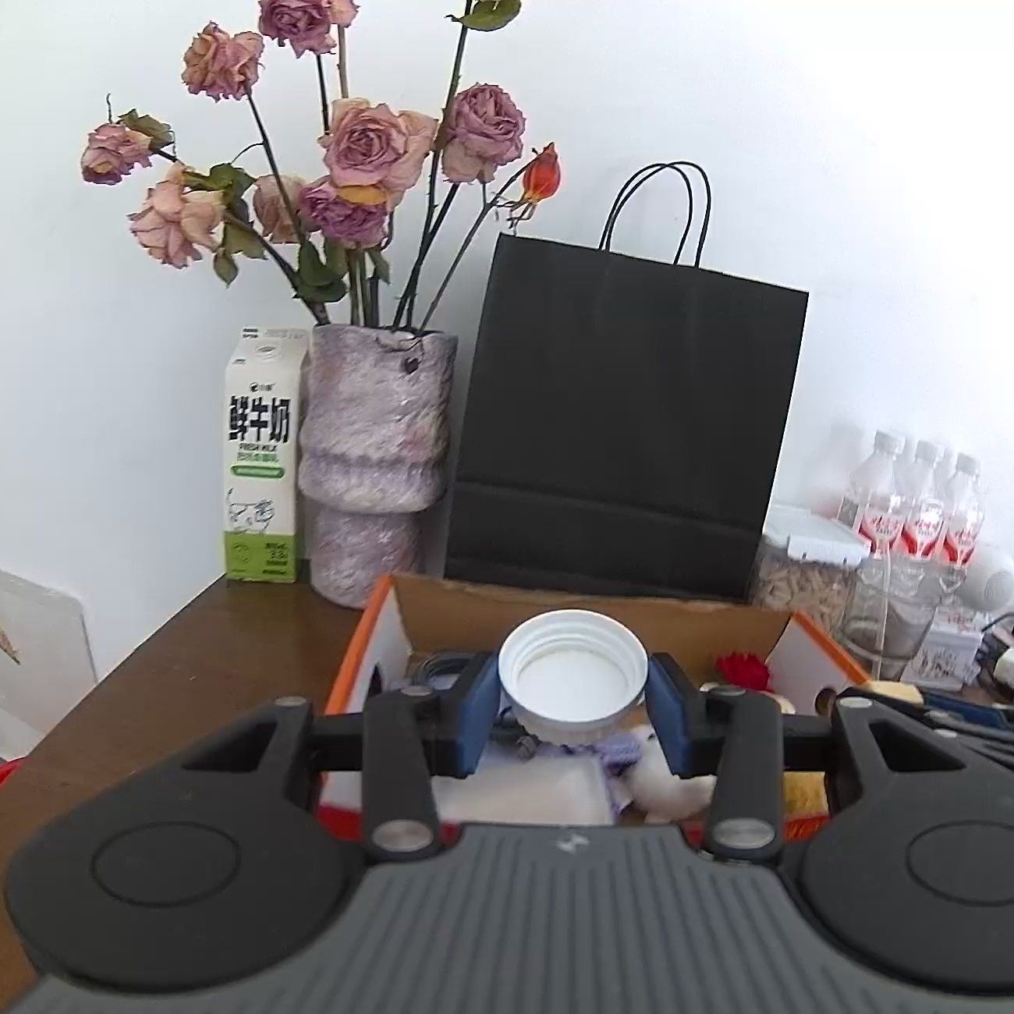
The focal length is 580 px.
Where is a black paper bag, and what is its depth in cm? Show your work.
Pixel: (629, 388)
Endpoints: (467, 402), (777, 458)
Span in pixels = sqrt((777 - 467)^2 + (458 - 402)^2) = 315 px
Actual span ≈ 24.7 cm
Distance = focal length * actual span / span in pixels = 580 * 24.7 / 315 = 45.5 cm
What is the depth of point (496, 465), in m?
0.452
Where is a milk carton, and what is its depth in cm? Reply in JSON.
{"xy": [266, 367], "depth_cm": 43.9}
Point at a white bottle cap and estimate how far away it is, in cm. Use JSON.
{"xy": [885, 441], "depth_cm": 52.1}
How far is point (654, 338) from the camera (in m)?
0.432
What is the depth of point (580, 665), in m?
0.154
